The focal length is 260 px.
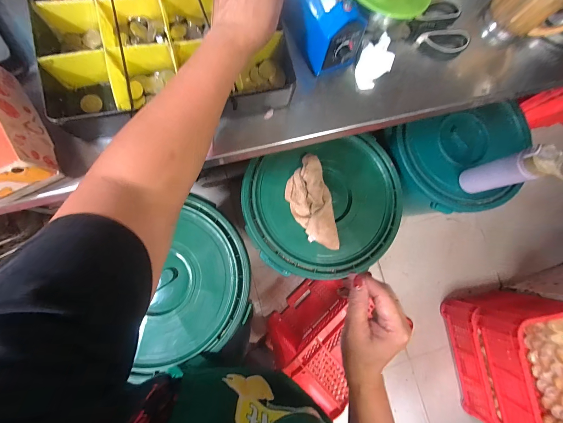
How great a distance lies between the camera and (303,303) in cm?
113.7

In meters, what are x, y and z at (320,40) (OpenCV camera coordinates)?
(0.054, -0.238, 0.356)

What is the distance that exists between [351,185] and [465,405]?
1196 millimetres

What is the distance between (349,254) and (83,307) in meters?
0.615

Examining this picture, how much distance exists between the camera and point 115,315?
0.168 meters

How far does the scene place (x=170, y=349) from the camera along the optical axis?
0.599 metres

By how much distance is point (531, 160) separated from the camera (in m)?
0.564

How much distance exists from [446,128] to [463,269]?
82.0 cm

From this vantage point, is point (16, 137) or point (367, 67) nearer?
point (16, 137)

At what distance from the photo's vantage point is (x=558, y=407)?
3.156 ft

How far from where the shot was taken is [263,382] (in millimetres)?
295

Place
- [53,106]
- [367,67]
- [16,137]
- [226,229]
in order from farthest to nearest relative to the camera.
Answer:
[226,229]
[367,67]
[53,106]
[16,137]

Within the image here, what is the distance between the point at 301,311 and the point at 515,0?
1.101 m

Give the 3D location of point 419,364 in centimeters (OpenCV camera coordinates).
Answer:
(63.6, 70.4, 117.6)

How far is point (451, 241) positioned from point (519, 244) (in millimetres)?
291

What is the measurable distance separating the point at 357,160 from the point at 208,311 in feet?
1.858

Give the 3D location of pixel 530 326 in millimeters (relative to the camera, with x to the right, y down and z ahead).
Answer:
(988, 456, 1014)

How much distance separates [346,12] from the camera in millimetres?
327

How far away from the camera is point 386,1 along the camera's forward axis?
393 millimetres

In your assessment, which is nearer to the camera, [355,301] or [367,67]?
[355,301]

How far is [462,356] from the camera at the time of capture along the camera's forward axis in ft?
3.708

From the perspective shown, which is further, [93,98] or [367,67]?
[367,67]

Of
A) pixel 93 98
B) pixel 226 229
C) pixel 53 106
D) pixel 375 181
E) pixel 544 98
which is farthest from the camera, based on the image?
pixel 544 98
